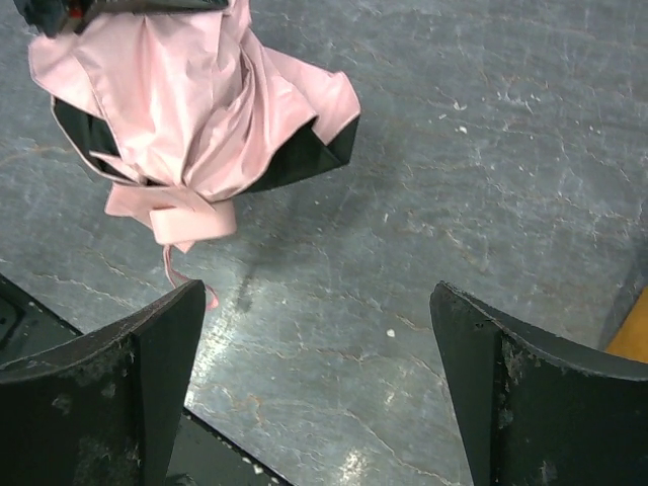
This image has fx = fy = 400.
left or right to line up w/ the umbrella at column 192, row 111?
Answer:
Looks like left.
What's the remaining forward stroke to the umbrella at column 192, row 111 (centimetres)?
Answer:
About 11.0 centimetres along the axis.
